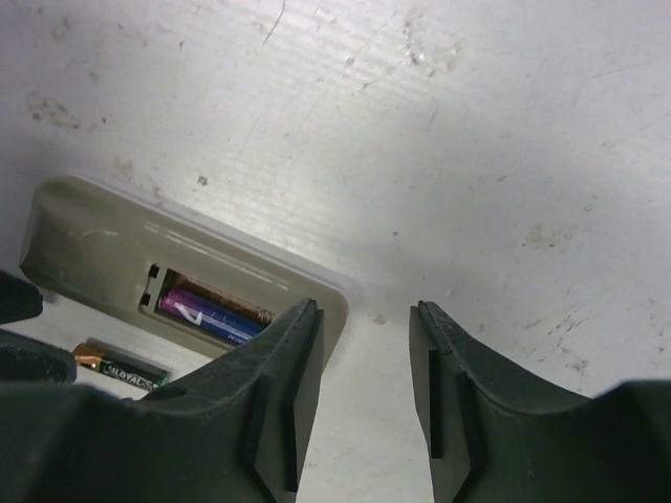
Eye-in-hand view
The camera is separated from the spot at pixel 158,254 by 18.3 centimetres.
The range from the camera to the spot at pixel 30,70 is 18.8 centimetres.
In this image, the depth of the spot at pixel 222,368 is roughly 9.0 centimetres.
